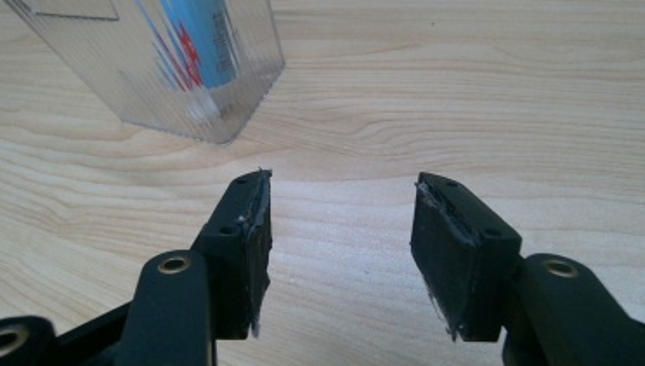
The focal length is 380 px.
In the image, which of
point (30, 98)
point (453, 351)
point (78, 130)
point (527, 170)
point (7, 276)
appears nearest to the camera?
point (453, 351)

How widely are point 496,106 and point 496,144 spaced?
0.026 m

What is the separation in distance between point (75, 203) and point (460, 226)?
227mm

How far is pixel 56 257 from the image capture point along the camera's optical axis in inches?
7.93

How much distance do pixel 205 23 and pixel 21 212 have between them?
169 mm

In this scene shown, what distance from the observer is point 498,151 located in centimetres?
18.6

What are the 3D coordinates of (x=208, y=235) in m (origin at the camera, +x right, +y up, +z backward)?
(-0.022, -0.010, -0.074)

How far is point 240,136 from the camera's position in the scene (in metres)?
0.226

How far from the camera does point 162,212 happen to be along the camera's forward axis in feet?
0.673

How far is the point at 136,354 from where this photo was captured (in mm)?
50

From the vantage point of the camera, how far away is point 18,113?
29.3 centimetres

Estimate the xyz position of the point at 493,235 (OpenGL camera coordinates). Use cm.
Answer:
(3.3, -1.0, -7.4)

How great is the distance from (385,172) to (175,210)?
0.375 ft

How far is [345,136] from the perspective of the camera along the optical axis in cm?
21.0

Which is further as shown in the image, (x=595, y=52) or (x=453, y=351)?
(x=595, y=52)

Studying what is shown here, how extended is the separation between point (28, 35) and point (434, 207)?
0.459 metres

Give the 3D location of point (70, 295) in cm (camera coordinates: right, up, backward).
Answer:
(-12.8, -5.7, -18.6)

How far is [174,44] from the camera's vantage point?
166mm

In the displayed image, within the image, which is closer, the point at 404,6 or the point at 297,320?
the point at 297,320

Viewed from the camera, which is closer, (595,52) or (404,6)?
(595,52)

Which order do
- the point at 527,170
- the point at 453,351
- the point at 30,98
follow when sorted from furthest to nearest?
the point at 30,98 > the point at 527,170 > the point at 453,351

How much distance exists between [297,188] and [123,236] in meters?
0.098

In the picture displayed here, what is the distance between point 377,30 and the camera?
26.1cm
